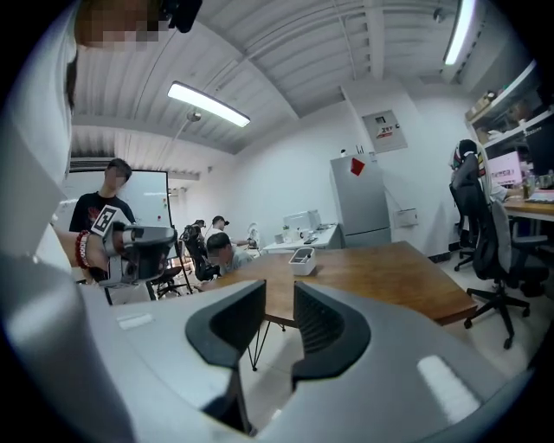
Question: the depth at the spot at pixel (302, 259)? Answer in metres.
Answer: 0.61 m

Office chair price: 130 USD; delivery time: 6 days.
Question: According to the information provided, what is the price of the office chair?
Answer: The price of the office chair is 130 USD.

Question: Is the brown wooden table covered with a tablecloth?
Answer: No, the brown wooden table is not covered with a tablecloth.

Question: How much extra distance from the camera does the surface at (262, 148) have compared with the surface at (371, 131)? Answer in metres.
Answer: 1.18 m

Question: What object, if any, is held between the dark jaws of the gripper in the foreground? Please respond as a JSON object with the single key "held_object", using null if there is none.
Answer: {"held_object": null}

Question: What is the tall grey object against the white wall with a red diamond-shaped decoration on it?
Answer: A refrigerator.

Question: Find the real distance, not the image one, between the spot at pixel (302, 259) and the surface at (283, 135). Answer in metres.
Answer: 2.45 m

